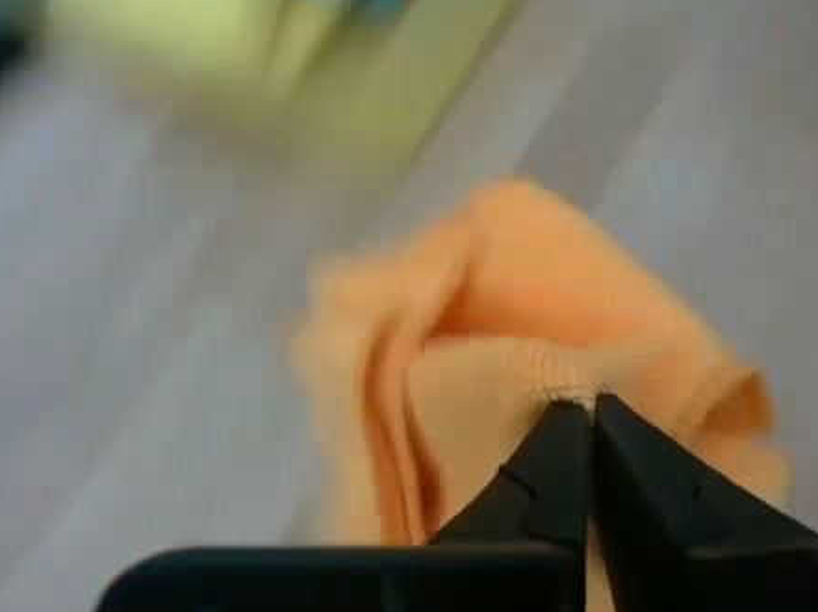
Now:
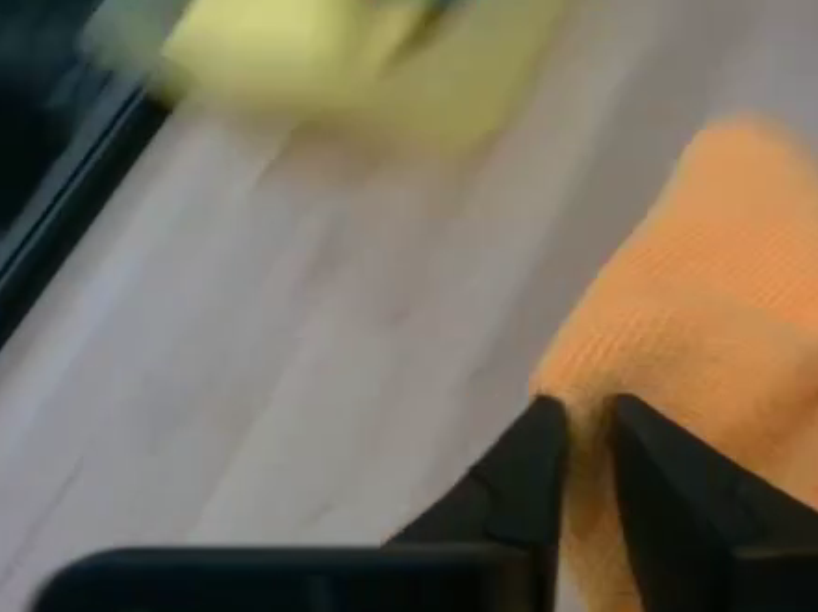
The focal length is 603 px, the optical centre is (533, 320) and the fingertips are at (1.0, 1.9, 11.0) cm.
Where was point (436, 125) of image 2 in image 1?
[348, 143]
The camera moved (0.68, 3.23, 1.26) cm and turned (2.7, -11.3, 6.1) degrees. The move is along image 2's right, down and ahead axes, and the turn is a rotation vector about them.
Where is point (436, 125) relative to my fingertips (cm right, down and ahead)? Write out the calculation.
Match in image 1: (348, 143)
Lens distortion: small
Corrected for the turn = (348, 143) rotated by (-2.7, 11.3, -6.1) degrees = (458, 193)
Parallax in y = 193 - 125 = 68 px
Pixels from centre = 193 - 320 = -127 px
Depth = (focal length * move down - pixels from centre * move ahead) / parallax = (603 * 3.23 - (-127) * 1.26) / 68 = (1947.69 - (-160.02)) / 68 = 2107.71 / 68 = 31.0 cm
Right of the camera = (x - centre x) * depth / focal length = (436 - 533) * 31.0 / 603 = -5.0 cm
Down from the camera = (y - centre y) * depth / focal length = (125 - 320) * 31.0 / 603 = -10.0 cm
Offset = (right, down, depth) - fingertips = (-5.0, -10.0, 31.0) - (1.0, 1.9, 11.0) = (-6.0, -11.9, 20.0) cm
Would closing now pinch that exact spot? no
